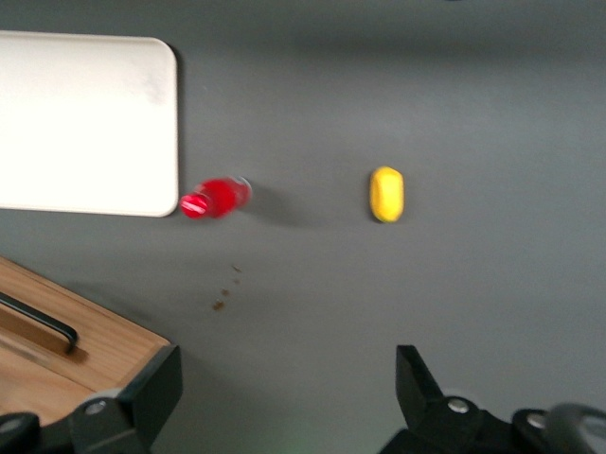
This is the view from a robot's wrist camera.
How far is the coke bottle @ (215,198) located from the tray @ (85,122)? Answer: Roughly 303 mm
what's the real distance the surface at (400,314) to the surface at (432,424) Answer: Roughly 545 mm
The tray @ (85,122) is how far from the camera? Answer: Roughly 567 mm
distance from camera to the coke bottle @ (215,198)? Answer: Roughly 433 mm
